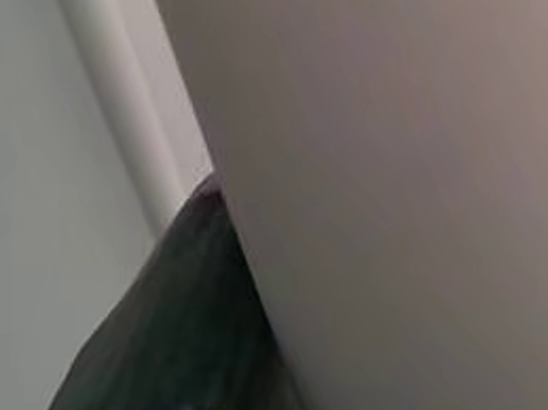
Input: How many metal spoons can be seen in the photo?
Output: None
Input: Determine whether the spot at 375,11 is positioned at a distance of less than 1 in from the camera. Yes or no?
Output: no
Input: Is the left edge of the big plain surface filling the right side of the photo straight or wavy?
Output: Straight
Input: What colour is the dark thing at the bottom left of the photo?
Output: Green
